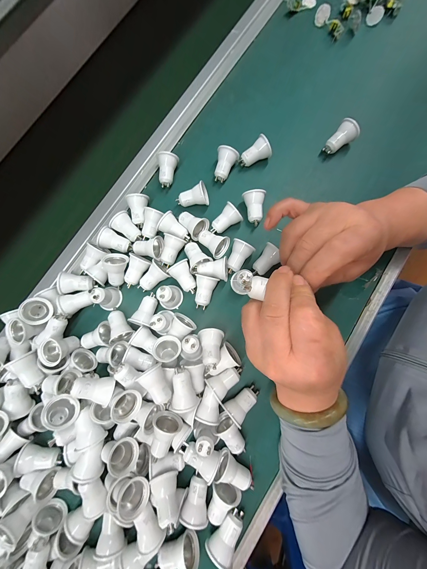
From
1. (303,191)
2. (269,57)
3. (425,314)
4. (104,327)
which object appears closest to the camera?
(425,314)

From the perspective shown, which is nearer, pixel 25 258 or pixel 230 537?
pixel 230 537

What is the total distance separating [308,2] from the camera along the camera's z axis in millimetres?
399

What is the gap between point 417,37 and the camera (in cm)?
37.6

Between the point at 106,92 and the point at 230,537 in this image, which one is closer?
the point at 230,537

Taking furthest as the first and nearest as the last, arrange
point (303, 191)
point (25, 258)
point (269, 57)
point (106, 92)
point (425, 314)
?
point (25, 258)
point (106, 92)
point (269, 57)
point (303, 191)
point (425, 314)

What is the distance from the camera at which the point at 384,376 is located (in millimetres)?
230

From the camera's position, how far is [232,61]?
1.307 ft

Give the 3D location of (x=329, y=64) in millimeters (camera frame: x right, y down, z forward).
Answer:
(193, -368, 364)

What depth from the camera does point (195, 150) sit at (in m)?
0.357

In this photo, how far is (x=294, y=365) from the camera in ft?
0.524

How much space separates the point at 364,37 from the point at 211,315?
54.6 cm

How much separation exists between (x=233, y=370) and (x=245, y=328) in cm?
10.1

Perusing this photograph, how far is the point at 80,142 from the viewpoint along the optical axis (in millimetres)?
651

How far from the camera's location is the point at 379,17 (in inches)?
14.69

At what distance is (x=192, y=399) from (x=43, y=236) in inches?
28.85

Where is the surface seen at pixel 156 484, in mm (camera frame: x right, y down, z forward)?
(-64, 224, 244)

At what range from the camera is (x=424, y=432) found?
17.6 cm

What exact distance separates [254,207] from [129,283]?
0.671 ft

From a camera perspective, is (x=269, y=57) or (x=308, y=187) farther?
(x=269, y=57)

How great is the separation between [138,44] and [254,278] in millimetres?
706

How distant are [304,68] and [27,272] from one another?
836 mm

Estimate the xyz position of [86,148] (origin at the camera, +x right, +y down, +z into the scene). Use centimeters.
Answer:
(-38.9, -41.8, 67.3)
